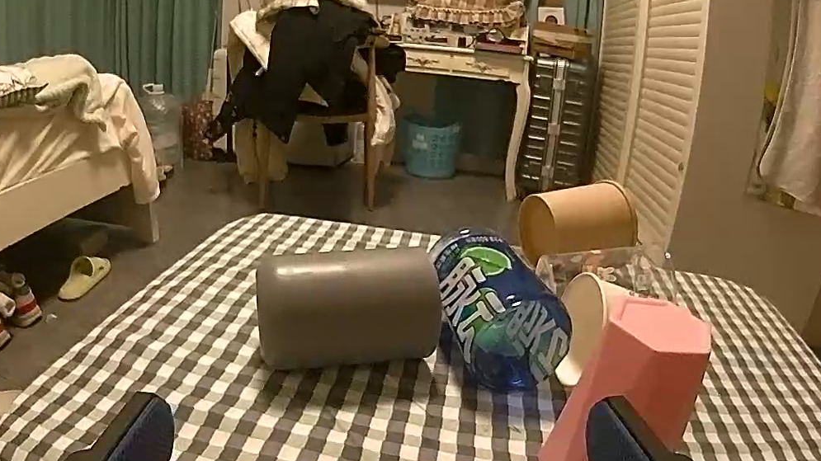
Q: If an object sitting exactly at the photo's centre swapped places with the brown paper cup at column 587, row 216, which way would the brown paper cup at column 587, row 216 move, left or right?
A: left
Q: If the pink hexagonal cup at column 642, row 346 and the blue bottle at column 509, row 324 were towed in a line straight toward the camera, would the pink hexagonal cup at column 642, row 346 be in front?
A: yes
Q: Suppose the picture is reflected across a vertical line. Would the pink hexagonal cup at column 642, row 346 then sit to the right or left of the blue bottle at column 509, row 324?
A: left
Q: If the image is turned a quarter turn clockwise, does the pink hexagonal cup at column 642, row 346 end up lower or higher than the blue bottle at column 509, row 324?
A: lower
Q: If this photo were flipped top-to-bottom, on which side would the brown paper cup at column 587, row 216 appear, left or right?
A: right
